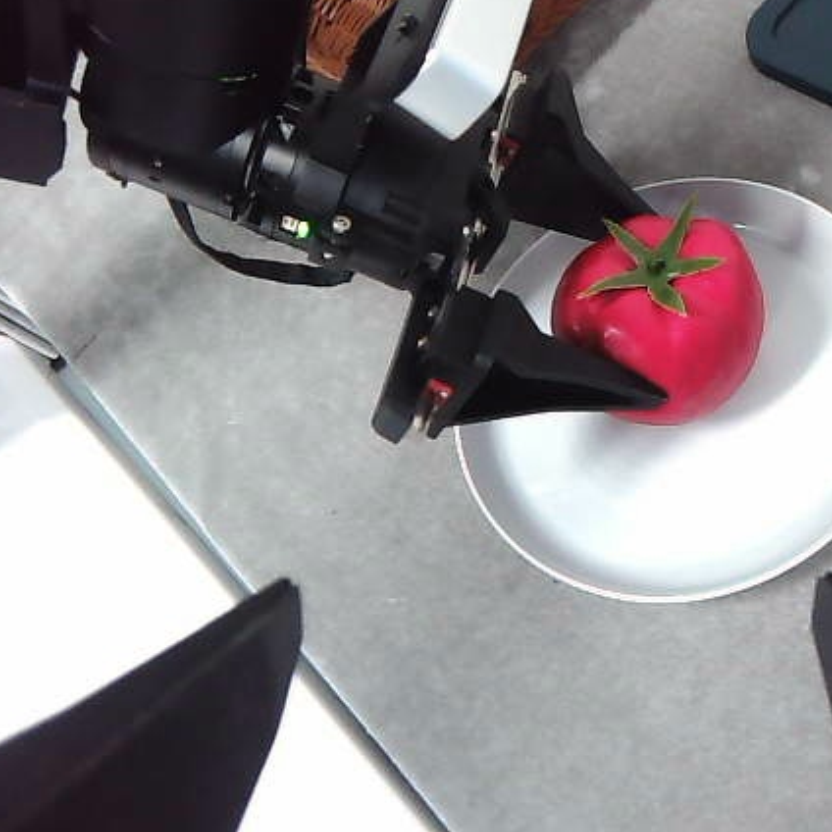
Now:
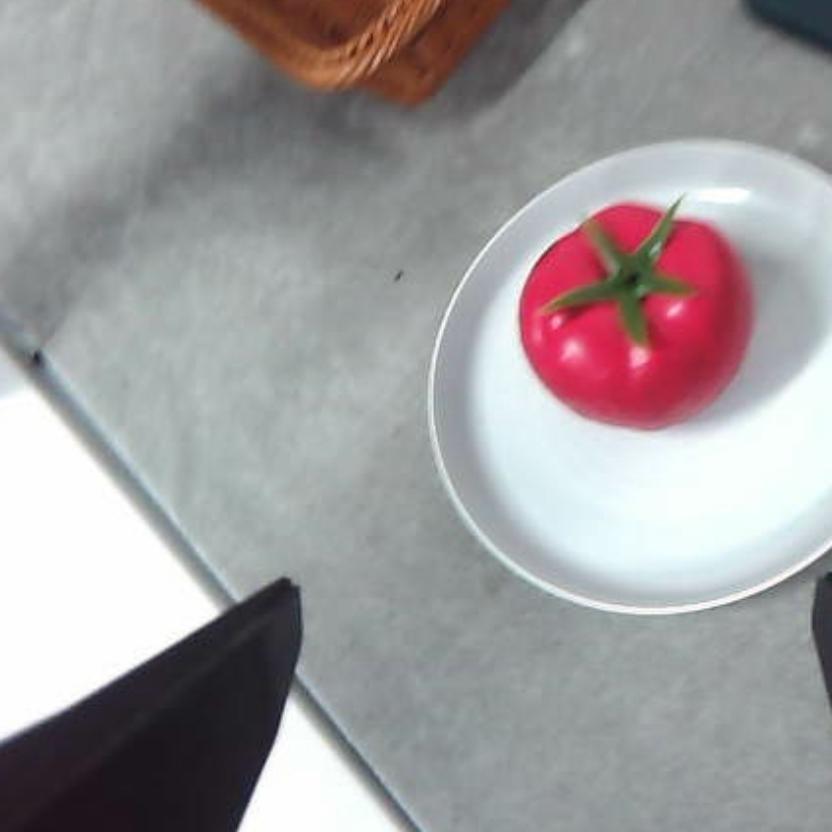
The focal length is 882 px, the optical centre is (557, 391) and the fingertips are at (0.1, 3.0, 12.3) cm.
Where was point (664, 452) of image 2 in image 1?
[677, 452]
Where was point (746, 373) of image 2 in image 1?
[754, 379]
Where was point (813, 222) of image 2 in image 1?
[812, 249]
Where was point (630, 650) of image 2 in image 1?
[641, 641]
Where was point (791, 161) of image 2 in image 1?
[792, 197]
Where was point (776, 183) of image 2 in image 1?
[778, 215]
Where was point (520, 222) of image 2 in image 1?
[546, 243]
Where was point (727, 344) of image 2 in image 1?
[740, 344]
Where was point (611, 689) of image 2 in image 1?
[623, 678]
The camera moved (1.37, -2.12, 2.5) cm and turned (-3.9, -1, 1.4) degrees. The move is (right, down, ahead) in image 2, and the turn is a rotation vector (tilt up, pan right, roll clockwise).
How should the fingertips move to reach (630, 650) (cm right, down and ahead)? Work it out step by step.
Same point in image 1: (641, 641)
Lens distortion: small
Without the rotation = (641, 641) rotated by (3.9, 1, -1.4) degrees = (660, 575)
Parallax in y = 575 − 650 = -75 px
Pixels from centre = 575 − 391 = 184 px
Depth = (focal length × move down − pixels from centre × move ahead) ÷ parallax = (882 × (-2.12) − 184 × 2.5) ÷ (-75) = (-1869.84 − 460) ÷ (-75) = -2329.84 ÷ (-75) = 31.1 cm
Right of the camera = (x − centre x) × depth ÷ focal length = (630 − 557) × 31.1 ÷ 882 = 2.6 cm
Down from the camera = (y − centre y) × depth ÷ focal length = (650 − 391) × 31.1 ÷ 882 = 9.1 cm
From the fingertips = (right, down, depth) − fingertips = (2.6, 9.1, 31.1) − (0.1, 3.0, 12.3) = (2.5, 6.1, 18.8) cm
Between the fingers? no
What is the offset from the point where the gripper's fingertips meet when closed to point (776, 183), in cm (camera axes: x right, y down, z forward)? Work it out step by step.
Same point in image 1: (778, 215)
Lens distortion: small
Without the rotation = (778, 215) rotated by (3.9, 1, -1.4) degrees = (793, 145)
Parallax in y = 145 − 183 = -38 px
Pixels from centre = 145 − 391 = -246 px
Depth = (focal length × move down − pixels from centre × move ahead) ÷ parallax = (882 × (-2.12) − (-246) × 2.5) ÷ (-38) = (-1869.84 − (-615)) ÷ (-38) = -1254.84 ÷ (-38) = 33.0 cm
Right of the camera = (x − centre x) × depth ÷ focal length = (776 − 557) × 33.0 ÷ 882 = 8.2 cm
Down from the camera = (y − centre y) × depth ÷ focal length = (183 − 391) × 33.0 ÷ 882 = -7.8 cm
From the fingertips = (right, down, depth) − fingertips = (8.2, -7.8, 33.0) − (0.1, 3.0, 12.3) = (8.1, -10.8, 20.7) cm
Between the fingers? no
